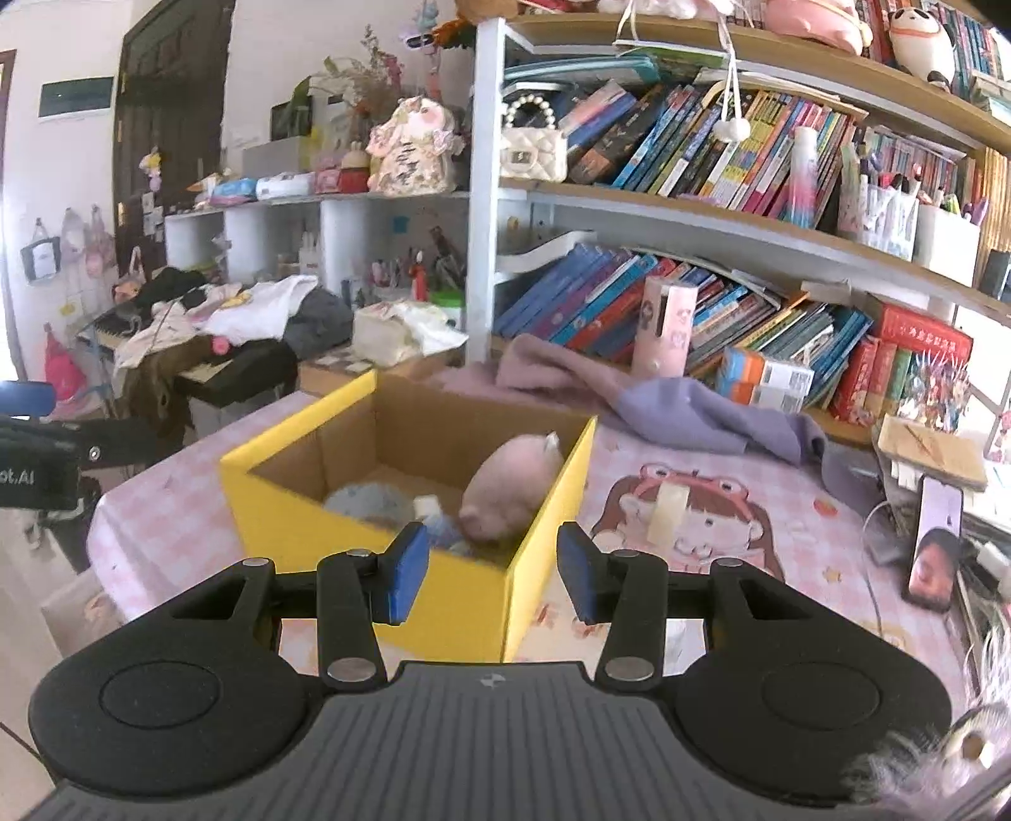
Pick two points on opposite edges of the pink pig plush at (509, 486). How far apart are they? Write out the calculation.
True size ≈ 10.7 cm
Edges: (478, 541), (539, 435)
Apparent size = √((539 - 478)² + (541 - 435)²) = 122 px
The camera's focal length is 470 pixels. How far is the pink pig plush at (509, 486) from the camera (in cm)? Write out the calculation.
Depth = focal length × true size / apparent size = 470 × 10.7 / 122 = 41.2 cm
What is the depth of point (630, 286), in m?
0.721
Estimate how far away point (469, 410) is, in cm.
45.3
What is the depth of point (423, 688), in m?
0.054
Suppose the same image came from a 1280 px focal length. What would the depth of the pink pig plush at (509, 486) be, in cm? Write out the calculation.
Depth = focal length × true size / apparent size = 1280 × 10.7 / 122 = 112.3 cm
